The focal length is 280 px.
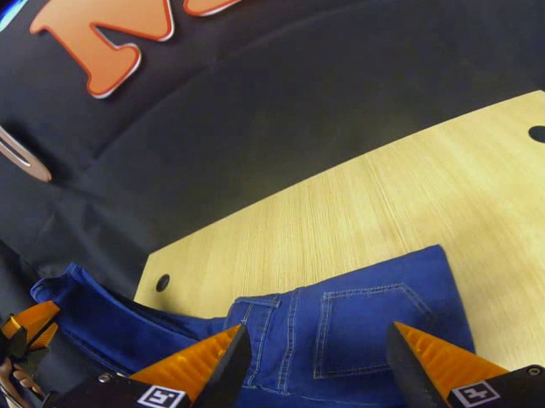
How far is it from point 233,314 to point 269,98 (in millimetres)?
360

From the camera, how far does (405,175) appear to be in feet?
1.31

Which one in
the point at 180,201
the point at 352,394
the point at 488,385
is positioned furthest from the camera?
the point at 180,201

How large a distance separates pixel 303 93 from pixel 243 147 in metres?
0.15

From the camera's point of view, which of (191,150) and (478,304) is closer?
(478,304)

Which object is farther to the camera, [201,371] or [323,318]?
[323,318]

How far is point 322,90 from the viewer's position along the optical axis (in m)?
0.39

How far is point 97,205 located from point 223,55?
501 millimetres

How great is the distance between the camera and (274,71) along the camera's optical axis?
362 mm

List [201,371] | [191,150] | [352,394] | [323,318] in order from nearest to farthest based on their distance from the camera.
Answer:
1. [201,371]
2. [352,394]
3. [323,318]
4. [191,150]

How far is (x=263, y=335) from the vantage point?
0.922ft

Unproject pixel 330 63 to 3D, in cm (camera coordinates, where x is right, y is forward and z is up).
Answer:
(7.9, 34.9, 23.9)

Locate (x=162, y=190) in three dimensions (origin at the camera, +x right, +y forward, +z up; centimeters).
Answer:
(-24.0, 55.6, 3.4)

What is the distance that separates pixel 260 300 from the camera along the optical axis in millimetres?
327

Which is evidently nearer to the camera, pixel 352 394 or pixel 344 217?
pixel 352 394

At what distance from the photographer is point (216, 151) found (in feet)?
1.58

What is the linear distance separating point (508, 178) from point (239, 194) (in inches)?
19.59

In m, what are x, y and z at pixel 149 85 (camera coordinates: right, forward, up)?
(-0.203, 0.367, 0.214)

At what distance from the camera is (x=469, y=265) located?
0.790ft

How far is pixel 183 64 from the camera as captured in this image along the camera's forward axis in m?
0.34

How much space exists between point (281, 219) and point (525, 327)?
1.442 ft

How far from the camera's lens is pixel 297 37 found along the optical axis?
1.039 ft

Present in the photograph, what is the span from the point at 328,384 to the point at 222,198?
18.22 inches
